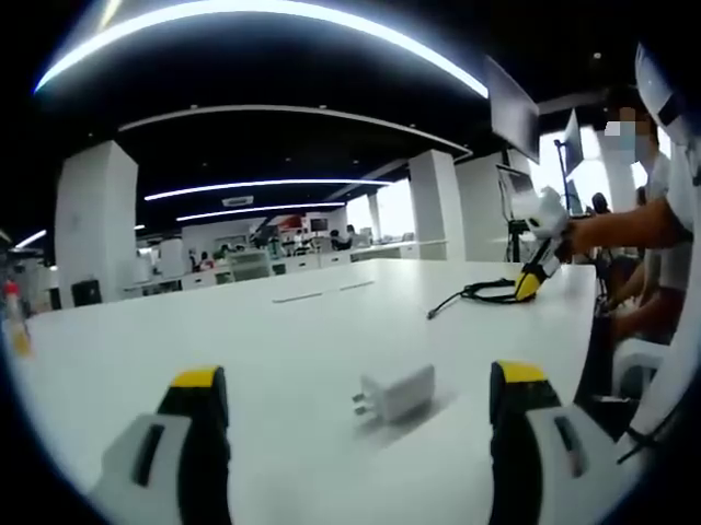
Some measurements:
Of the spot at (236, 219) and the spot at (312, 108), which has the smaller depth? The spot at (312, 108).
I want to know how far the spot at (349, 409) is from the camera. 0.16 meters.
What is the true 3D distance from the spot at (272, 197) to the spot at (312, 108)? 3.79 meters.
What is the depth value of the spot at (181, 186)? 3.76 meters.
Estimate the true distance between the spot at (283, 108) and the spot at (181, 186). 3.19 meters.
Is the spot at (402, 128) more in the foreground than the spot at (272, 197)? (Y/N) Y.
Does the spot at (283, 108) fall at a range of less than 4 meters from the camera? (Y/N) Y.
